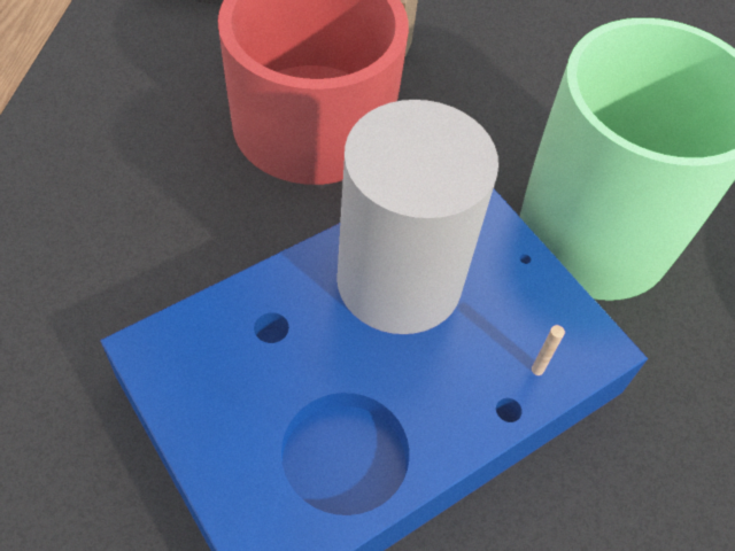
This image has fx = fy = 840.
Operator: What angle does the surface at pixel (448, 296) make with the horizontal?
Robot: around 90°
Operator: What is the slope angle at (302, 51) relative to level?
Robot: around 88°
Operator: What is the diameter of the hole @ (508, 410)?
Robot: around 0.009 metres
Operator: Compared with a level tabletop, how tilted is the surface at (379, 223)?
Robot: around 90°
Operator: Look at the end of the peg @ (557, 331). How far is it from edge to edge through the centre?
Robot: around 0.004 metres
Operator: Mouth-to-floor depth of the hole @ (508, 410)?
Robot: around 0.012 metres
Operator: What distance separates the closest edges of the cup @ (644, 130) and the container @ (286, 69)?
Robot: around 0.060 metres
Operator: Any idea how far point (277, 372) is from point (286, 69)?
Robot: around 0.164 metres
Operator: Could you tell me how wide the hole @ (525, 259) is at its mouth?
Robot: around 0.004 metres
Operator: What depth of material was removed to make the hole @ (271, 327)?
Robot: around 0.011 metres
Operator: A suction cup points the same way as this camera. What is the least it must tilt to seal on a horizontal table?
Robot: around 33°
